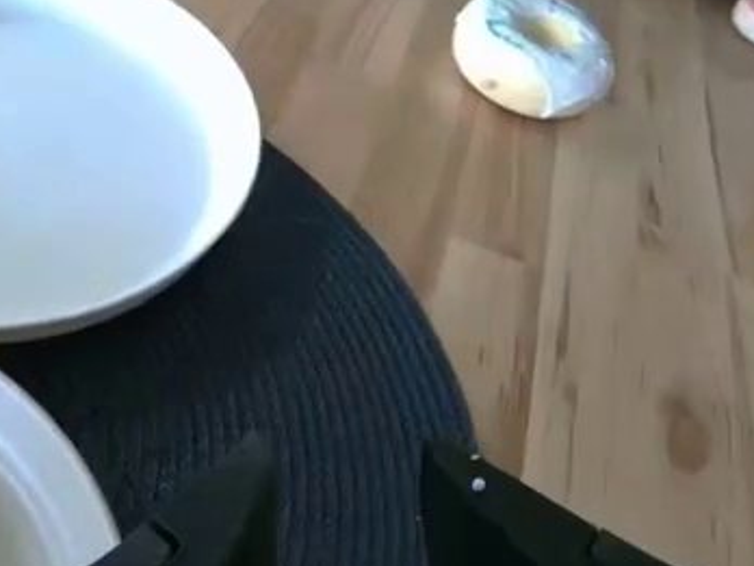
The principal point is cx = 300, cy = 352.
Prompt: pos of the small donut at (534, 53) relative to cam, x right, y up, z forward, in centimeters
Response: 11.3, 14.4, 33.7

